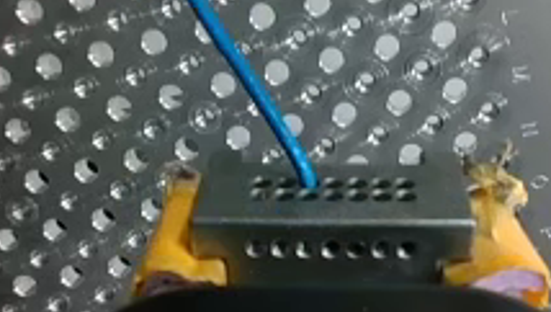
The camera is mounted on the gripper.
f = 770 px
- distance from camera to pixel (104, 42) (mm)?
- approx. 280mm
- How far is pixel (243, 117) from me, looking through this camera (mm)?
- approx. 280mm
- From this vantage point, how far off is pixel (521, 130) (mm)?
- approx. 267mm
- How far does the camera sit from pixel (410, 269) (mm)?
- approx. 117mm
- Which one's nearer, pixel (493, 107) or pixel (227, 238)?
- pixel (227, 238)
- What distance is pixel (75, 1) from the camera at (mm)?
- approx. 277mm
